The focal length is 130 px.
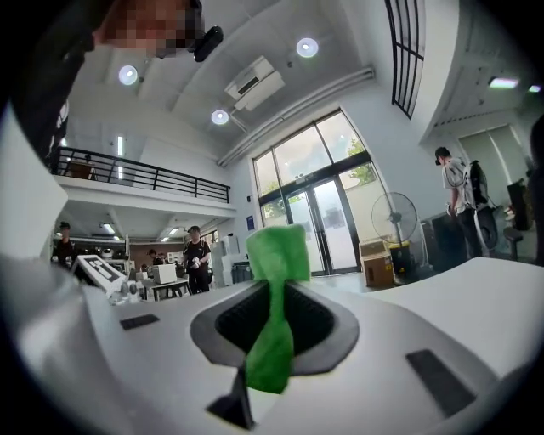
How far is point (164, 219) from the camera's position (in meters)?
3.55

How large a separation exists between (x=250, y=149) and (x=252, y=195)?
1.82 metres

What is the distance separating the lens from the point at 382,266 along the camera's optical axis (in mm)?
1682

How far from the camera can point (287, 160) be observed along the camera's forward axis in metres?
3.87

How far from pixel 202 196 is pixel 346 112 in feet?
16.34

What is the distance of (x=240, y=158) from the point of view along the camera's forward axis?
4.72m

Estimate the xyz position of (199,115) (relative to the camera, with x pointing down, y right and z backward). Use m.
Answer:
(-3.501, -2.701, -3.348)

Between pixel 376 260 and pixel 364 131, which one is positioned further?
pixel 364 131

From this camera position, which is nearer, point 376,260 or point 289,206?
point 376,260

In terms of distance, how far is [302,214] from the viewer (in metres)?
3.47

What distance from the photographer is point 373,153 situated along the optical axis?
2.32m

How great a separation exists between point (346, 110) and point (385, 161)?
1.83 metres

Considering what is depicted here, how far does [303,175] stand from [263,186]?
4.846ft

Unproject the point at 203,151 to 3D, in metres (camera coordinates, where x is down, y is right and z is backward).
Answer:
(-2.397, -2.739, -4.087)

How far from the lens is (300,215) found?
3.49 metres

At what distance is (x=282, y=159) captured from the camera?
397.7 cm

